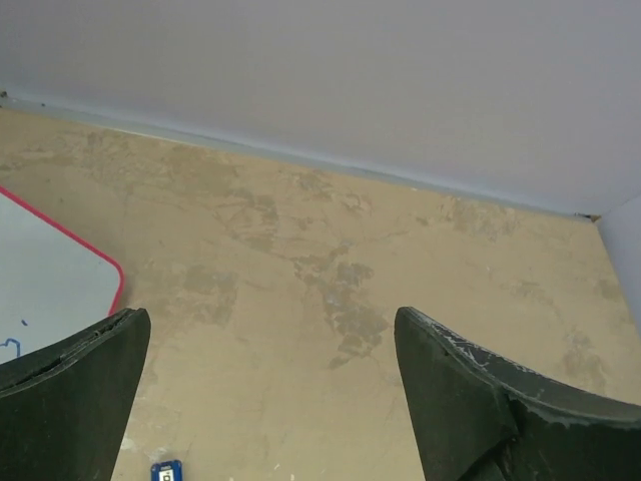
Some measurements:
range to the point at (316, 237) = 67 cm
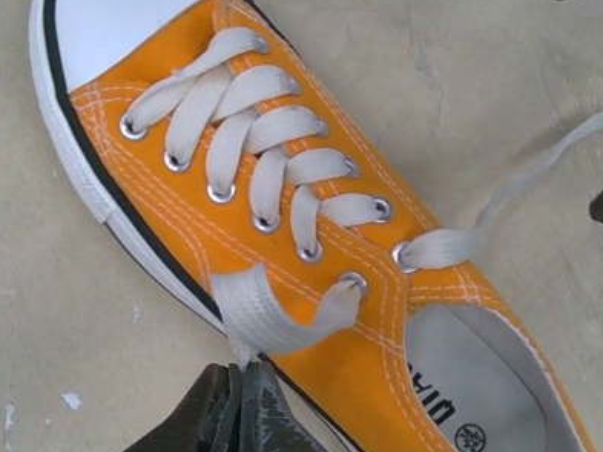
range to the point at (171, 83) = 20 cm
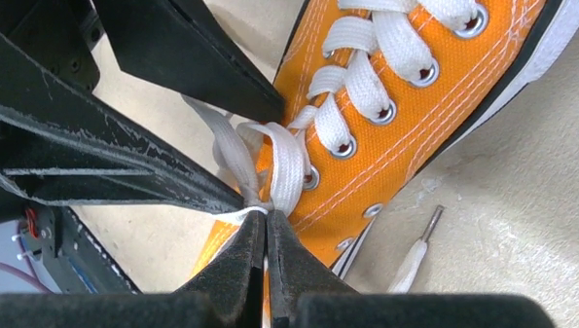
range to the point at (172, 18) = 14 cm
